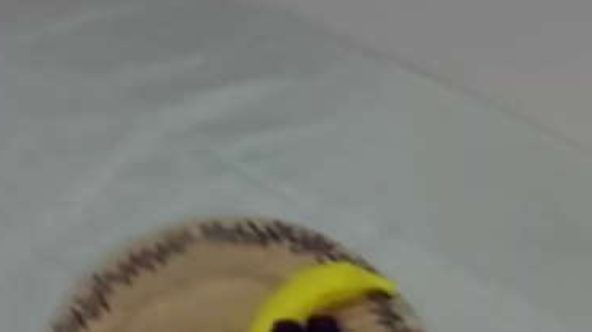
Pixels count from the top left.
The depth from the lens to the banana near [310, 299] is 43.9 cm.
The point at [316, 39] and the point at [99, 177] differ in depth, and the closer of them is the point at [99, 177].
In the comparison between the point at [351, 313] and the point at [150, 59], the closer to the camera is the point at [351, 313].
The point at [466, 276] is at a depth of 49.2 cm.
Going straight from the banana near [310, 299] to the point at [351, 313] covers 4.4 cm.
